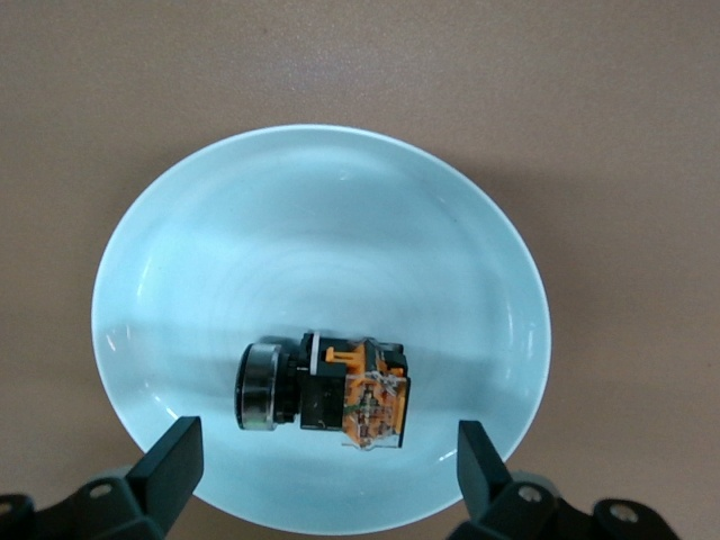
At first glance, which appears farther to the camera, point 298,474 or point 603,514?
point 298,474

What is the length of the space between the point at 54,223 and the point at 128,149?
47mm

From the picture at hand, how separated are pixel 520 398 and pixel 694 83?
0.444 feet

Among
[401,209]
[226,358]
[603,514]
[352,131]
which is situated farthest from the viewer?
[226,358]

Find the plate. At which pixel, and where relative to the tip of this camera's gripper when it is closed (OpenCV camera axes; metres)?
(315,214), offset (-0.008, -0.083, 0.012)

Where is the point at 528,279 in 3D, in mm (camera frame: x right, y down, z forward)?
(63, 3, 165)

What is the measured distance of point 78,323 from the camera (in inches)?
7.70

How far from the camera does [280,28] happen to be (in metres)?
0.16

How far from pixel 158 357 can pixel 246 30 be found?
0.458 feet

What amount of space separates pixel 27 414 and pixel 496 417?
0.736 ft

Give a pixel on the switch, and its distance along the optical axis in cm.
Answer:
(327, 387), 16.5 cm

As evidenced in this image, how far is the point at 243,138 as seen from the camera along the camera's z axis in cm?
15.1

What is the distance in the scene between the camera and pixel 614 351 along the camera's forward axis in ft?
0.63

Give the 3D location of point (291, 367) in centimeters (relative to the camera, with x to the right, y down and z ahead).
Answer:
(-2.8, 3.8, 17.4)

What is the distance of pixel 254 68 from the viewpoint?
0.16 meters

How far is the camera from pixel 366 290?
0.608ft

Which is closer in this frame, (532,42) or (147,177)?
(532,42)

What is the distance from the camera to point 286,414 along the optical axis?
17.0 centimetres

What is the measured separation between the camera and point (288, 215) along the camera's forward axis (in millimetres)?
176
